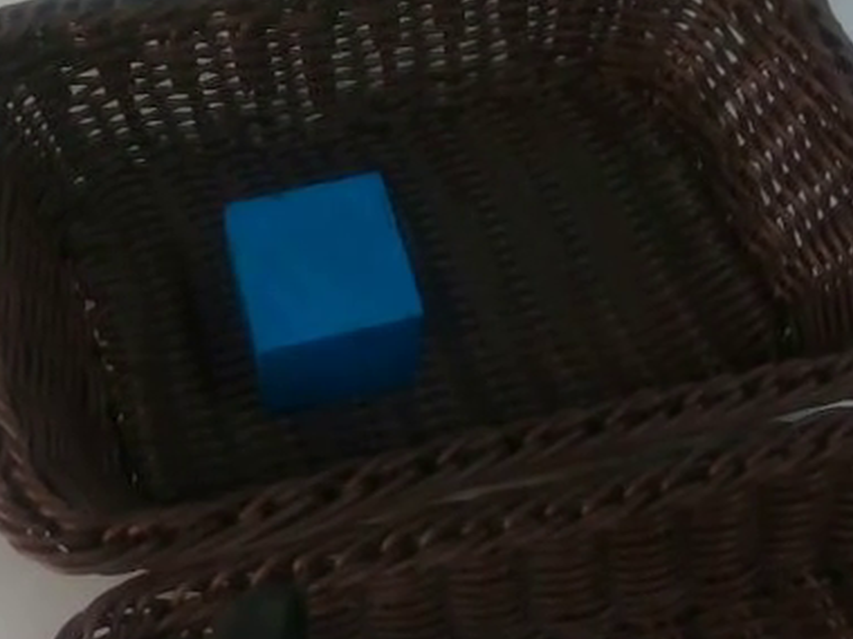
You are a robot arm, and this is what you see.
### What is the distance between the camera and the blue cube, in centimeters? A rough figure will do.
39

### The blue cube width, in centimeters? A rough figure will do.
5

